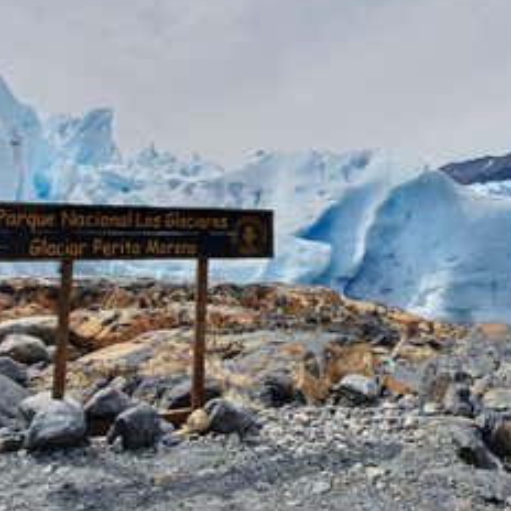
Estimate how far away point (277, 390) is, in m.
4.193
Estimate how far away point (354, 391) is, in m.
4.234
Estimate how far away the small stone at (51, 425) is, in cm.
316.4
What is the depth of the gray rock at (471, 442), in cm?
339.3
